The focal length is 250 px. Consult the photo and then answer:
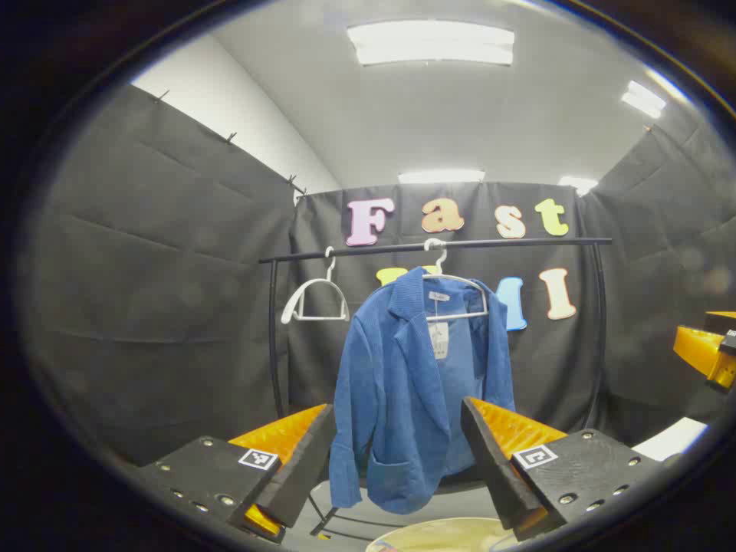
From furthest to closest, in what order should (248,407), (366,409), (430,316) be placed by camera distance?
1. (248,407)
2. (430,316)
3. (366,409)

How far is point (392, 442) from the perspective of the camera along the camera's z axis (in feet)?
1.291

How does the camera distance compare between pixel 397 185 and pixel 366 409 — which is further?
pixel 397 185

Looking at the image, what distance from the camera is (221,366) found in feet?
2.778

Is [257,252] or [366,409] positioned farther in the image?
[257,252]

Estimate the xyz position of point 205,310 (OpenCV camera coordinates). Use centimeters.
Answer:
(-68.1, 15.9, 85.1)

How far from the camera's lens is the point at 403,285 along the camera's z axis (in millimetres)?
477

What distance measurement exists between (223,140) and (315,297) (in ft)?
3.801

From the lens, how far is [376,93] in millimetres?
1688

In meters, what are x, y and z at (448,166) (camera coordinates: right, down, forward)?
(0.944, -1.520, 2.591)

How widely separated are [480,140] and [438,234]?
70.13 inches

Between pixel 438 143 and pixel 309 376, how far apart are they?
8.935 ft

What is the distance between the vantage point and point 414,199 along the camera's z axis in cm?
137.4

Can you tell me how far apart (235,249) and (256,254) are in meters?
0.141

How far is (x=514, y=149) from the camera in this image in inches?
77.45

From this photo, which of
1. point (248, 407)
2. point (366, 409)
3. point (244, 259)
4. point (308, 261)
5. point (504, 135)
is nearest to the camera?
point (366, 409)

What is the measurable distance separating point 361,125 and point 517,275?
2.301 m

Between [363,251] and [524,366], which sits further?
[524,366]

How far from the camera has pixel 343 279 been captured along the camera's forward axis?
1311 millimetres

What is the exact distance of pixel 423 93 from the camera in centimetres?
160.4

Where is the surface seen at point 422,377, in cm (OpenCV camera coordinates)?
(9.8, 21.7, 41.6)

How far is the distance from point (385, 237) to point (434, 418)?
1.117m

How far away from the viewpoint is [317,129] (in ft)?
7.389
